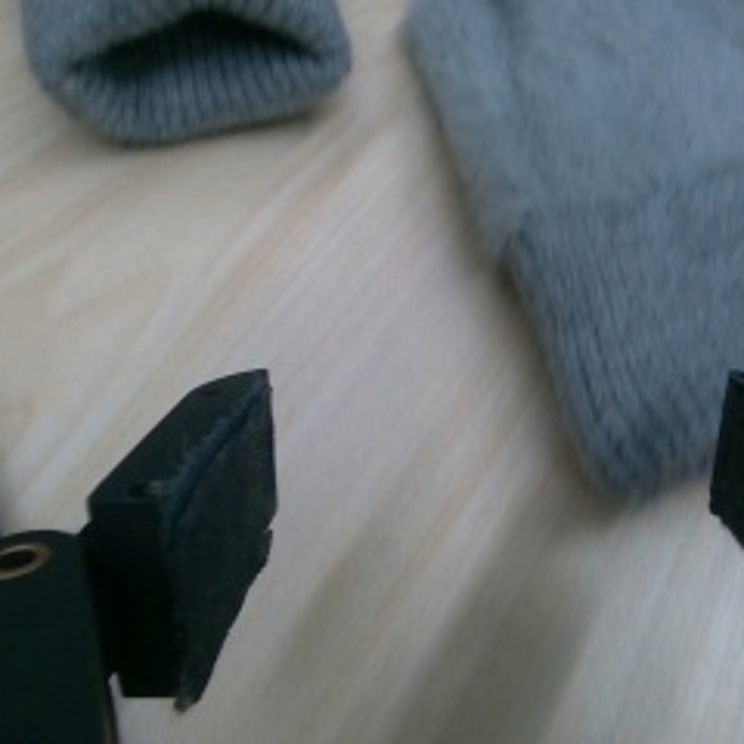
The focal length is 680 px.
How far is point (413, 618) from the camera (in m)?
0.127
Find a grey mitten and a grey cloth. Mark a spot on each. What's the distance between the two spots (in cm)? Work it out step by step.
Grey mitten: pixel (637, 128), depth ≈ 16.5 cm
Grey cloth: pixel (168, 69), depth ≈ 16.9 cm
Offset in the image plane ≈ 11.8 cm
Depth offset = 16.9 − 16.5 = 0.4 cm
Total distance = √(offset in the image plane² + depth offset²) = √(11.8² + 0.4²) = 11.8 cm
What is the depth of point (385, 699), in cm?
12.0
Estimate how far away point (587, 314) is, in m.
0.139
